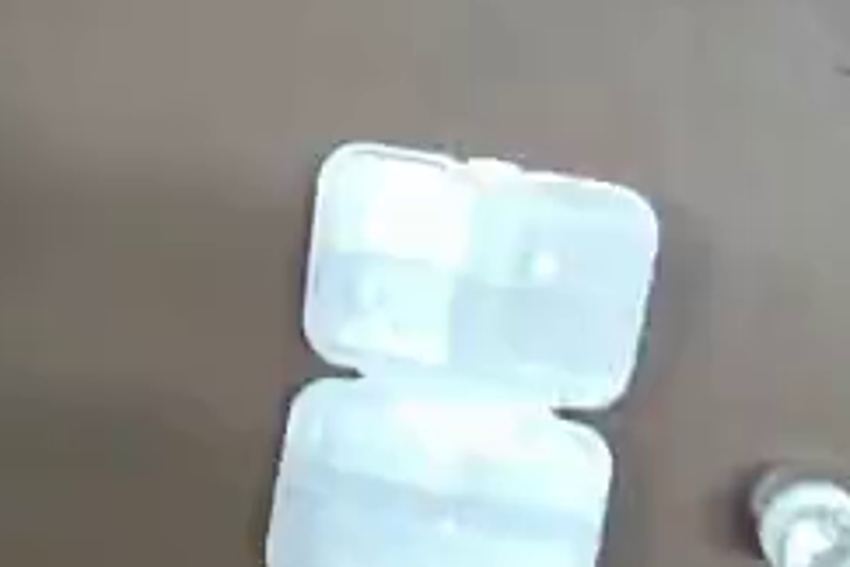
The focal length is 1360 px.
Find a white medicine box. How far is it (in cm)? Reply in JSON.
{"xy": [477, 295], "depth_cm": 44.3}
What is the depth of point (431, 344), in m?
0.452
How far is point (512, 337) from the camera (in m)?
0.446
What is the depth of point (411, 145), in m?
0.453
